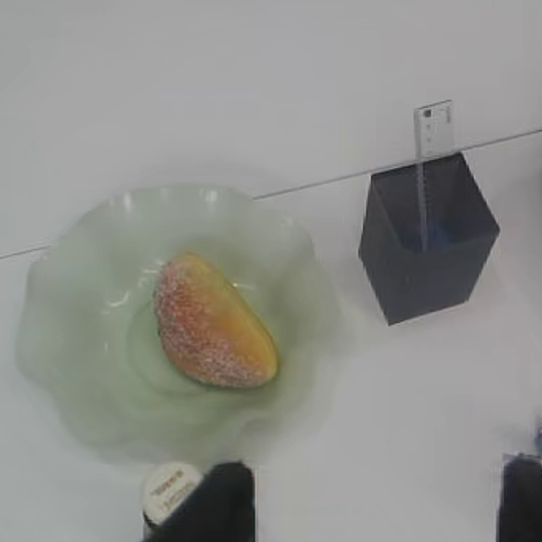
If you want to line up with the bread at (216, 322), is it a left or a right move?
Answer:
left
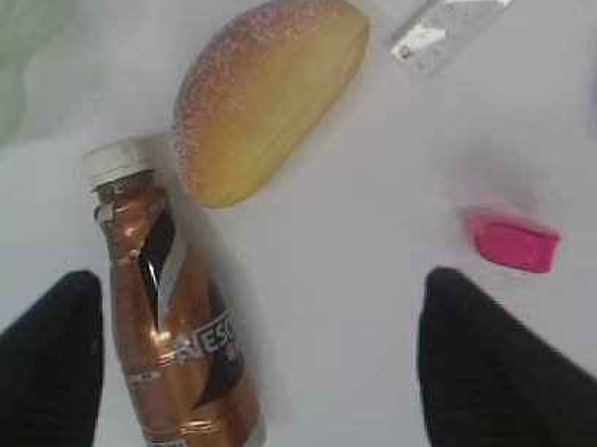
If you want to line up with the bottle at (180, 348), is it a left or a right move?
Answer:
left
